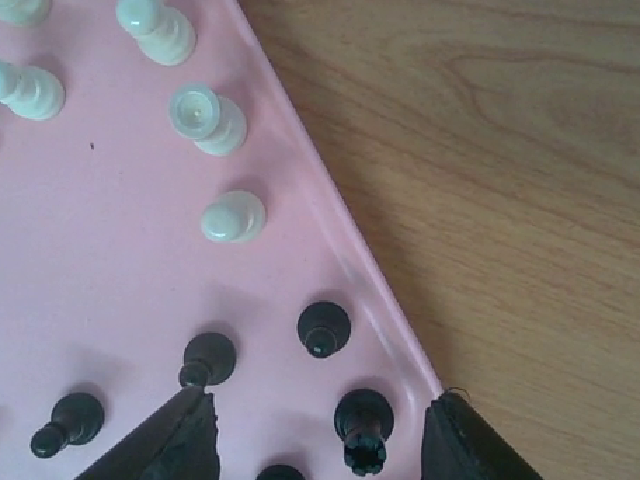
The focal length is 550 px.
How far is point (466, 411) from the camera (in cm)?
8.2
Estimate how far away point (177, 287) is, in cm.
16.7
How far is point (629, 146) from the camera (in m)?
0.160
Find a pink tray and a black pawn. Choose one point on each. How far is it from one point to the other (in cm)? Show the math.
Pink tray: pixel (55, 272), depth: about 17.0 cm
Black pawn: pixel (76, 417), depth: about 16.2 cm
Gap across the image: about 4.3 cm
Depth gap = 17.0 - 16.2 = 0.8 cm
Distance = sqrt(gap across the image^2 + depth gap^2) = sqrt(4.3^2 + 0.8^2) = 4.4 cm
